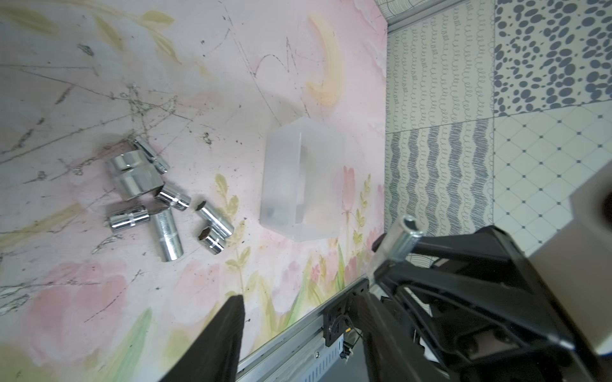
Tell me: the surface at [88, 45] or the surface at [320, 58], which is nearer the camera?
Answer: The closer one is the surface at [88, 45].
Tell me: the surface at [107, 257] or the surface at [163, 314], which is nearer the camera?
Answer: The closer one is the surface at [107, 257].
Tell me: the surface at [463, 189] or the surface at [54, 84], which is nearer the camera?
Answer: The closer one is the surface at [54, 84].
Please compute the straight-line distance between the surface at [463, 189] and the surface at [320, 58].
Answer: Best guess: 0.529 m.
